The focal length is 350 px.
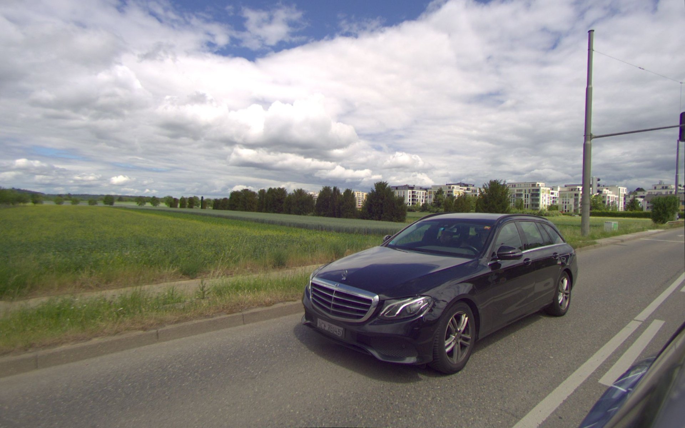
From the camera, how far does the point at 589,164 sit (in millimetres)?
18686

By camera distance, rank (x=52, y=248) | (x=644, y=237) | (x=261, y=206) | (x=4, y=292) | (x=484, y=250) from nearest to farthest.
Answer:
(x=484, y=250) < (x=4, y=292) < (x=52, y=248) < (x=644, y=237) < (x=261, y=206)

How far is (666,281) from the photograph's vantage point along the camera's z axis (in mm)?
7757

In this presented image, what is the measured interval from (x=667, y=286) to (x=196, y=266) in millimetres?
12133

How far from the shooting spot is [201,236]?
1668 centimetres

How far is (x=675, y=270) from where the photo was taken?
9260 millimetres

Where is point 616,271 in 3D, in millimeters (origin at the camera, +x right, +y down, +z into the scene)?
(7045, 1499, 8965)

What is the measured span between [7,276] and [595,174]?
79.0 feet

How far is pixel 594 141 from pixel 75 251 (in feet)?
78.9

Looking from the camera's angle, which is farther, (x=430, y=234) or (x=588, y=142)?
(x=588, y=142)

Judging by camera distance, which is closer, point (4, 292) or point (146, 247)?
point (4, 292)

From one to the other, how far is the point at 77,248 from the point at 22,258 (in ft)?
9.42

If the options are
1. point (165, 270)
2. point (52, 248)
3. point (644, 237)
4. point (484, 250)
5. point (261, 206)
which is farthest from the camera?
point (261, 206)

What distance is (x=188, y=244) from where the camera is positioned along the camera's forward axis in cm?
1506

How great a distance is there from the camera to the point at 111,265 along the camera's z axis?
10350 mm

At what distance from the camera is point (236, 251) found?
13.4 metres

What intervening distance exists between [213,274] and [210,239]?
4.31 m

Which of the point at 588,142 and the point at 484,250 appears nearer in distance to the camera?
the point at 484,250

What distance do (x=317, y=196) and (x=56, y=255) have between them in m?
49.7

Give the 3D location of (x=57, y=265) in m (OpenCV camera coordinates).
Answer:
(-7.85, 1.50, 9.93)

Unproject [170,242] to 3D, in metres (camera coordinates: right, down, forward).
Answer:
(-7.09, 1.34, 14.97)

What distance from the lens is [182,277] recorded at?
11131 mm

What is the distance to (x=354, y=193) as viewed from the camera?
54.3 m
